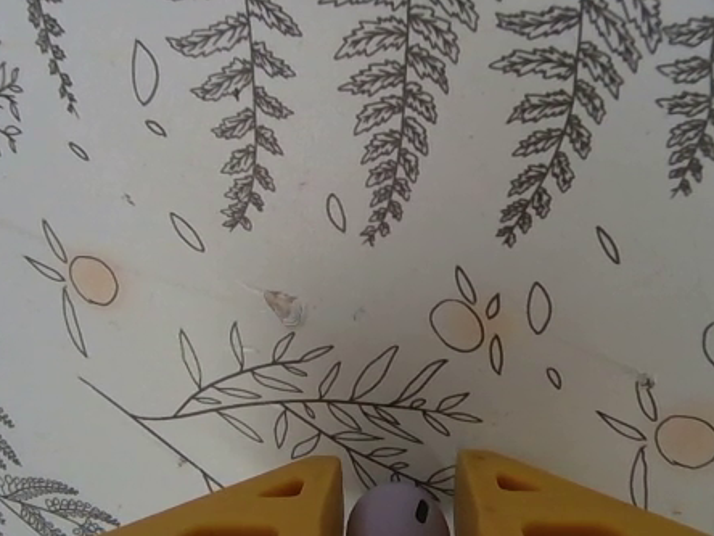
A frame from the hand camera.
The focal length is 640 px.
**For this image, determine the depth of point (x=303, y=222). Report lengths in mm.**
87 millimeters

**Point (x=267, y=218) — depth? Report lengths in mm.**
88 millimeters

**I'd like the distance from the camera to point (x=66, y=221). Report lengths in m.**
0.098 meters

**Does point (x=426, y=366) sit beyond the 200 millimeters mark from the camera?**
Nope

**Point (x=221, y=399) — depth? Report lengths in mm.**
101 millimeters

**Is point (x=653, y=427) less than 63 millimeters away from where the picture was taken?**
Nope

